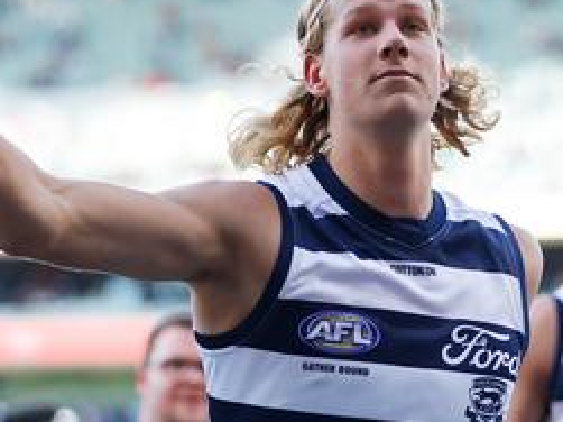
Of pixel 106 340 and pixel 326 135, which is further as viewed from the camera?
pixel 106 340

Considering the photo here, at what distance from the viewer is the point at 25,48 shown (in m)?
32.6

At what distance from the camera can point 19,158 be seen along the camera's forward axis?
9.16 feet

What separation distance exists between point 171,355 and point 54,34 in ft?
91.0

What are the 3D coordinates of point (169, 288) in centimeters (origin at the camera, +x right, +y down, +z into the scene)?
(-162, 112, 2719)

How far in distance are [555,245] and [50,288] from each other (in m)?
7.59

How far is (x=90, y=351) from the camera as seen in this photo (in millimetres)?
26338

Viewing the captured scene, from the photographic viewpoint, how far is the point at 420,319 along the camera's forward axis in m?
3.39

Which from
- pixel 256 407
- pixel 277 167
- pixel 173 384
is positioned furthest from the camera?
pixel 173 384

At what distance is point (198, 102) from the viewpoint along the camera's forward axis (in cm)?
2817

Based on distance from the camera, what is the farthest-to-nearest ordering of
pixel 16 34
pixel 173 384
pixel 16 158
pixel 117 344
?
pixel 16 34, pixel 117 344, pixel 173 384, pixel 16 158

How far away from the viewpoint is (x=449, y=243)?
141 inches

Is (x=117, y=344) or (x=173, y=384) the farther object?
(x=117, y=344)

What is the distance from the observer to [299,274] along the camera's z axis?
3.32 metres

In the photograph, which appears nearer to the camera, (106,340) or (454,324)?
(454,324)

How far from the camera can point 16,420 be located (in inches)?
338

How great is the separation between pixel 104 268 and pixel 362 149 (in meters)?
0.72

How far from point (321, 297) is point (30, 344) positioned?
2375 cm

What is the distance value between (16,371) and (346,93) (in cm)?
2390

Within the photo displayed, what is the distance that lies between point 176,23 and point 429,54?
29349 millimetres

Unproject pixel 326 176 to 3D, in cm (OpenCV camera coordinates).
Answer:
(9, -7, 358)

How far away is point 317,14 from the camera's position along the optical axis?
386cm

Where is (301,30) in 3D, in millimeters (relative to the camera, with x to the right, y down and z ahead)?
(43, -379, 3959)
